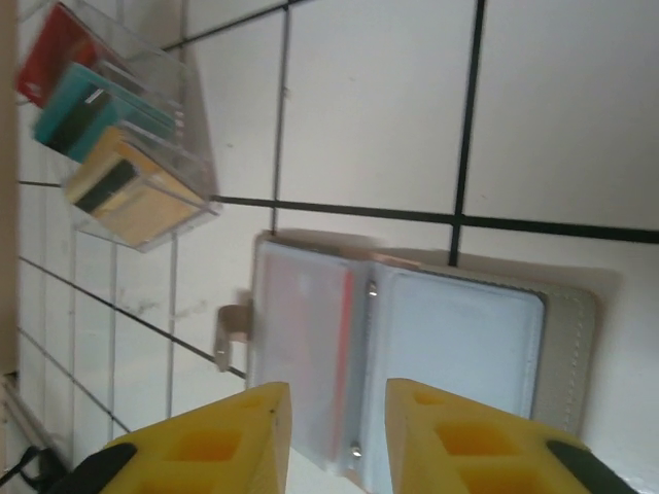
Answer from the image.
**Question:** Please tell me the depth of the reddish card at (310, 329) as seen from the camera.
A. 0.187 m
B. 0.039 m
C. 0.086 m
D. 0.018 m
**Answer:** A.

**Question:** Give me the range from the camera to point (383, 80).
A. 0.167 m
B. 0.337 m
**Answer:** A.

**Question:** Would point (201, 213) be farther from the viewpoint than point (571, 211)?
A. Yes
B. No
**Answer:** A.

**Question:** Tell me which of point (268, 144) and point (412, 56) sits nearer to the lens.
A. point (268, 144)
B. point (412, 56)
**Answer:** B.

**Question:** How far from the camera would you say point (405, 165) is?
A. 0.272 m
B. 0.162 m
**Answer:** B.

